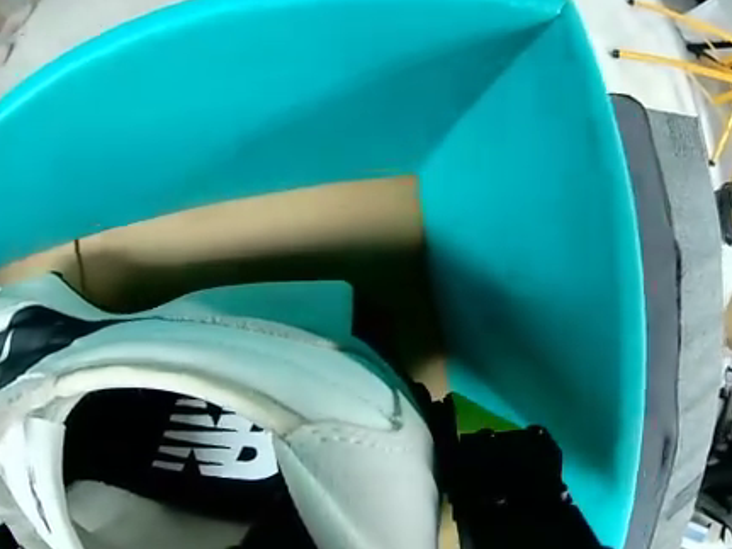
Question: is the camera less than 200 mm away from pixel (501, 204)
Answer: yes

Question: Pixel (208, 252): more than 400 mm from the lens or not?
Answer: no

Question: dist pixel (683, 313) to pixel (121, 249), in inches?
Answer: Around 16.4 in, point to point.

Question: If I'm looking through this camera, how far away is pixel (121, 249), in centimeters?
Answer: Maybe 16.9 cm.

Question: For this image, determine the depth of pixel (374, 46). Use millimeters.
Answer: Its depth is about 65 mm.

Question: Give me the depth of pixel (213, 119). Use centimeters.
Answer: 8.5 cm, roughly.

